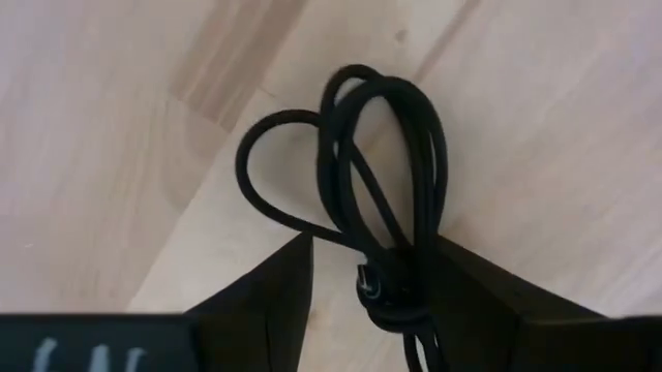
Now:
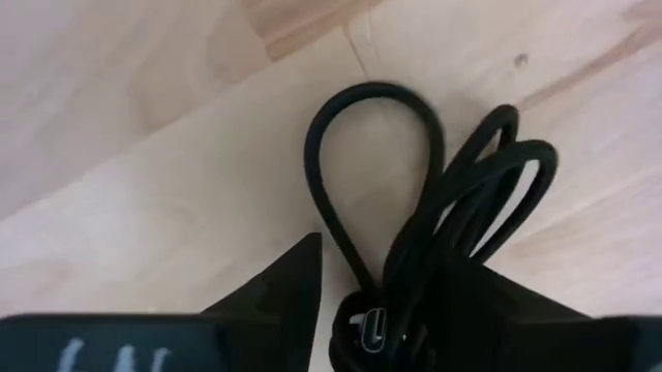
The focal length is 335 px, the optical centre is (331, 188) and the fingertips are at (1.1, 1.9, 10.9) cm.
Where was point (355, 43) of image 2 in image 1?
[274, 90]
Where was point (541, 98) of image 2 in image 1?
[431, 63]
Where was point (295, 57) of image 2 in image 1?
[240, 121]
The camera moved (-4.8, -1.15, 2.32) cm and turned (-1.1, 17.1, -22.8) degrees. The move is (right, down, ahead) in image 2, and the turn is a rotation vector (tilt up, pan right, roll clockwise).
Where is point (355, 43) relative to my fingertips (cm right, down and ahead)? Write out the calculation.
Match in image 1: (274, 90)
Lens distortion: small
Corrected for the turn = (274, 90) rotated by (1.1, -17.1, 22.8) degrees = (214, 38)
Disparity in x = 214 - 355 = -141 px
Pixels from centre = 214 - 331 = -117 px
Depth = (focal length * move right - pixels from centre * move ahead) / disparity = (335 * (-4.8) - (-117) * 2.32) / (-141) = (-1608 - (-271.44)) / (-141) = -1336.56 / (-141) = 9.5 cm
Right of the camera = (x - centre x) * depth / focal length = (355 - 331) * 9.5 / 335 = 0.7 cm
Down from the camera = (y - centre y) * depth / focal length = (43 - 188) * 9.5 / 335 = -4.1 cm
From the fingertips = (right, down, depth) - fingertips = (0.7, -4.1, 9.5) - (1.1, 1.9, 10.9) = (-0.4, -6.0, -1.4) cm
Is that point where the fingertips would close? no
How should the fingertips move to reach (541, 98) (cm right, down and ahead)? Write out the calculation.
Match in image 1: (431, 63)
Lens distortion: small
Corrected for the turn = (431, 63) rotated by (1.1, -17.1, 22.8) degrees = (370, 91)
Disparity in x = 370 - 541 = -171 px
Pixels from centre = 370 - 331 = 39 px
Depth = (focal length * move right - pixels from centre * move ahead) / disparity = (335 * (-4.8) - 39 * 2.32) / (-171) = (-1608 - 90.48) / (-171) = -1698.48 / (-171) = 9.9 cm
Right of the camera = (x - centre x) * depth / focal length = (541 - 331) * 9.9 / 335 = 6.2 cm
Down from the camera = (y - centre y) * depth / focal length = (98 - 188) * 9.9 / 335 = -2.7 cm
From the fingertips = (right, down, depth) - fingertips = (6.2, -2.7, 9.9) - (1.1, 1.9, 10.9) = (5.1, -4.6, -1.0) cm
Is that point where the fingertips would close? no
